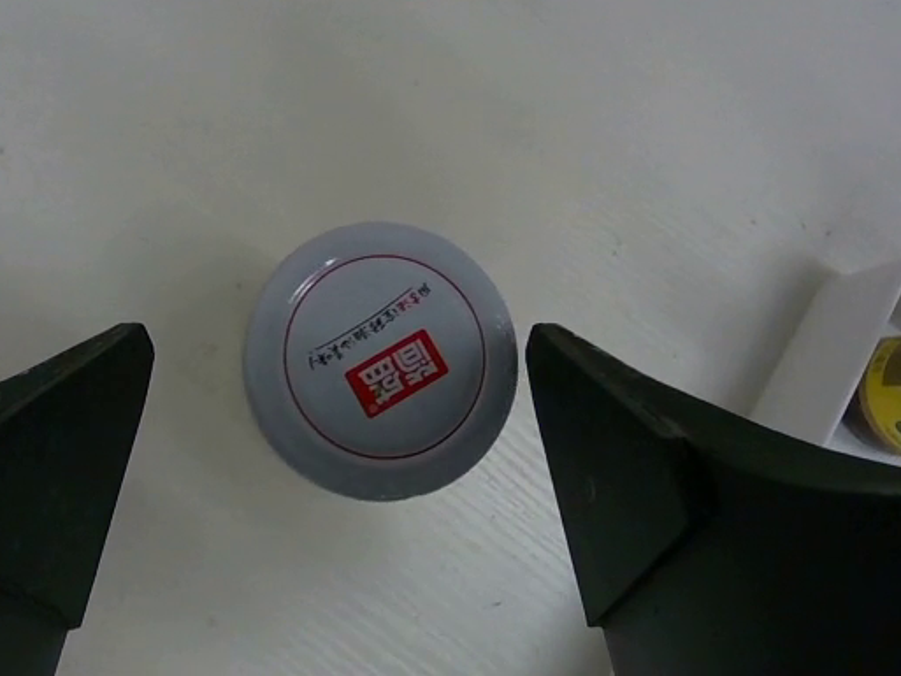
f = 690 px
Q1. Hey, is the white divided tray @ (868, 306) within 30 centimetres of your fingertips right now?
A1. yes

